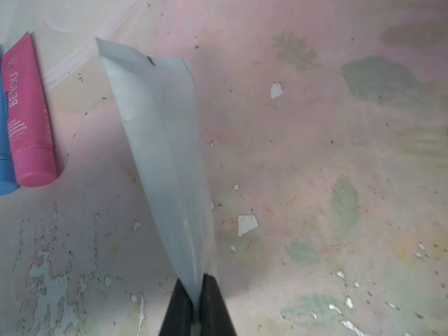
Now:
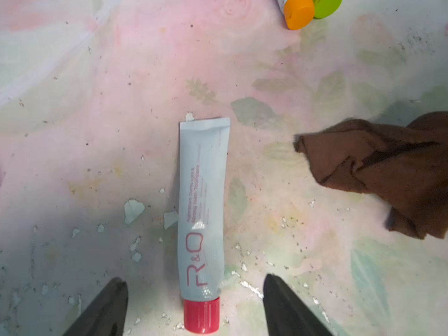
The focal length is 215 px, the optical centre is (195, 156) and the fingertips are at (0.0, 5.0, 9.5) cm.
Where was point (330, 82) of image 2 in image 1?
out of view
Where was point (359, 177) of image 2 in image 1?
out of view
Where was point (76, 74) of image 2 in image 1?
[135, 39]
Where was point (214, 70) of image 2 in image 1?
[316, 18]
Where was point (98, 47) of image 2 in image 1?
[159, 2]
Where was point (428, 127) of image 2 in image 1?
out of view
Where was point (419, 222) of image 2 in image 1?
out of view
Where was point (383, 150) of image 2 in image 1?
out of view
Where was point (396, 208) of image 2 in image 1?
out of view
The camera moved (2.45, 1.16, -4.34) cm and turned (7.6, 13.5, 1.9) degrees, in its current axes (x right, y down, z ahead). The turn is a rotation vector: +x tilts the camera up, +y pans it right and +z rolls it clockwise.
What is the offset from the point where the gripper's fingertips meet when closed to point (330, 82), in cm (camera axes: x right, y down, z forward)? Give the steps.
Same point in image 1: out of view, so can't triangulate
Depth by eye ≈ 22.2 cm
Right of the camera ≈ 14.0 cm
Down from the camera ≈ -7.3 cm
Offset = (right, down, depth) - fingertips = (14.0, -7.3, 22.2) - (0.0, 5.0, 9.5) = (14.0, -12.3, 12.7) cm
Between the fingers? no
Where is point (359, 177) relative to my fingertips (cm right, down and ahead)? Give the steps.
Same point in image 1: out of view, so can't triangulate
Depth by eye ≈ 18.9 cm
Right of the camera ≈ 14.5 cm
Down from the camera ≈ 1.7 cm
Offset = (right, down, depth) - fingertips = (14.5, 1.7, 18.9) - (0.0, 5.0, 9.5) = (14.5, -3.3, 9.4) cm
Between the fingers? no
